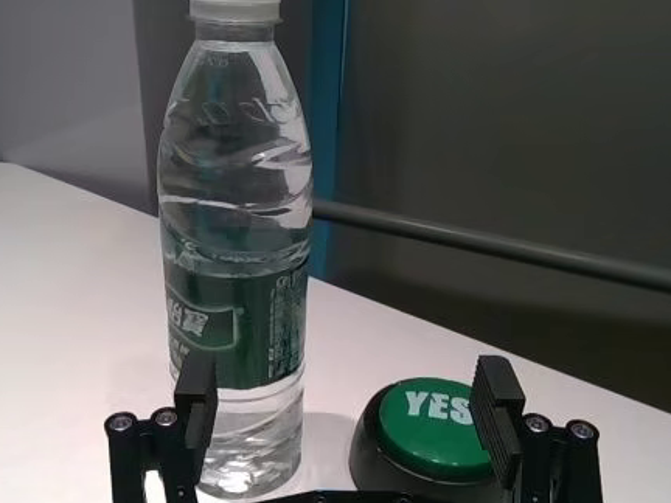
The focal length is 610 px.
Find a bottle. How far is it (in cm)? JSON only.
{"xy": [233, 165], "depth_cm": 20.7}
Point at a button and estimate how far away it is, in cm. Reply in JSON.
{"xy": [427, 424], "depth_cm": 28.8}
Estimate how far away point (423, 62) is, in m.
0.82
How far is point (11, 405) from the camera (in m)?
0.35
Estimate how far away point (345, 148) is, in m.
0.94
